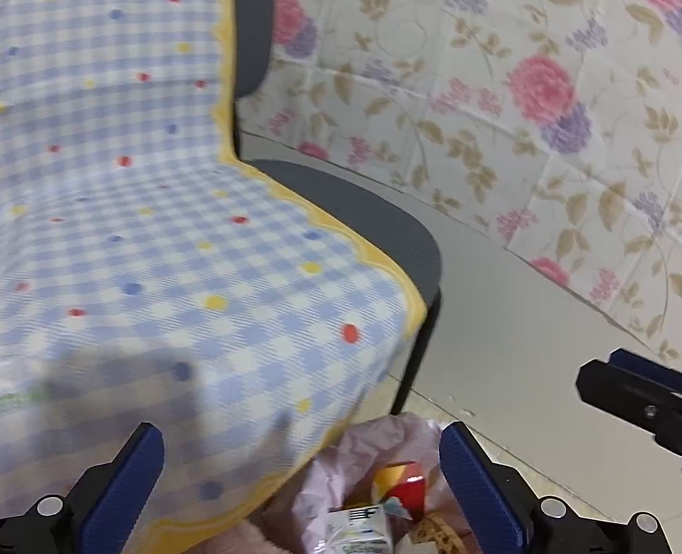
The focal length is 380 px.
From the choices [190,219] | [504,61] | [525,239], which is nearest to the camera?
[190,219]

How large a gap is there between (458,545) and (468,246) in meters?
0.479

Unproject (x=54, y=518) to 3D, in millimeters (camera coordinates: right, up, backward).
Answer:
(-59, -48, -49)

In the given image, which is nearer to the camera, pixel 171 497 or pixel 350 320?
pixel 171 497

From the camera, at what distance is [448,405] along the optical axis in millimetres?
805

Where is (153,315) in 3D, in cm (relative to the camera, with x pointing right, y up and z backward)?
(-12.1, -2.3, -22.3)

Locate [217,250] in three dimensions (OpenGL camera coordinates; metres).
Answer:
(-0.103, 0.023, -0.307)

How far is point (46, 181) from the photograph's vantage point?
34.7 cm

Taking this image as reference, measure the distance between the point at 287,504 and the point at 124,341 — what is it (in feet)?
0.830

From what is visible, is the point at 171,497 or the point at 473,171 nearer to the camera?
the point at 171,497

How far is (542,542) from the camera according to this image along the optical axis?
5.7 centimetres

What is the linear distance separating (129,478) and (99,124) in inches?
17.74

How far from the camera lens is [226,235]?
1.087 feet

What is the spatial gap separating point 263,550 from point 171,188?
1.295 ft

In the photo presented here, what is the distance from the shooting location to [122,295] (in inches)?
9.11

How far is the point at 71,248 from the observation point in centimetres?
26.3

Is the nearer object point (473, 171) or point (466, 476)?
point (466, 476)

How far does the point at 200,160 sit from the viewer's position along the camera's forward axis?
48.4 centimetres

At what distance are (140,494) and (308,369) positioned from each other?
166 mm

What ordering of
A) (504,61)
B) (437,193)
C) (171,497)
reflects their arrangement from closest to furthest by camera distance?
1. (171,497)
2. (504,61)
3. (437,193)

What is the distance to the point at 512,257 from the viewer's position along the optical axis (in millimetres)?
608

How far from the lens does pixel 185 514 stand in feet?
0.613

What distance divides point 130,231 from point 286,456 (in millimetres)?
241
